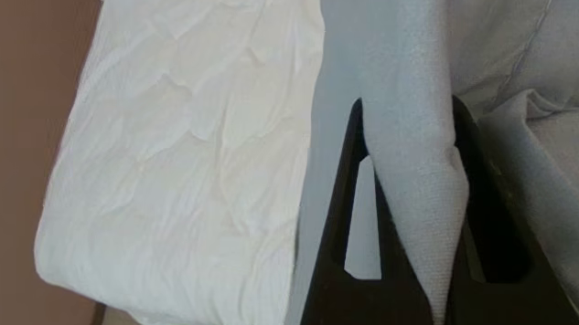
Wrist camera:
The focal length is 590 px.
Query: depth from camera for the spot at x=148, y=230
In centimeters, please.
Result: ~117.6 cm.
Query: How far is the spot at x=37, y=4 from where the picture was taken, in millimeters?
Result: ~2448 mm.
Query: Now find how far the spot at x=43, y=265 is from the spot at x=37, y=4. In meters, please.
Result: ~1.334 m.
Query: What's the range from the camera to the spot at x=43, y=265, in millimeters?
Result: ~1529 mm.
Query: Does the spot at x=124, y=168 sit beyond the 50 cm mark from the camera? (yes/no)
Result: Yes.
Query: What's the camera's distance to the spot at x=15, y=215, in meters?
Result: ~2.345 m.
